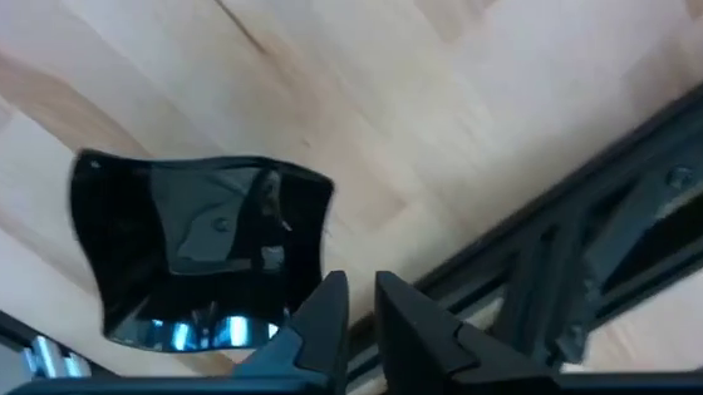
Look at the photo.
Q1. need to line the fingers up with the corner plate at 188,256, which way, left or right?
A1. left

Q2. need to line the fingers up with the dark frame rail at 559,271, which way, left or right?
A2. right

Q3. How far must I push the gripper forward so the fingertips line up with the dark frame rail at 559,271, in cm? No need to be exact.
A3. about 5 cm

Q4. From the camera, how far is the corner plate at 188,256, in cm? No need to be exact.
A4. about 19 cm

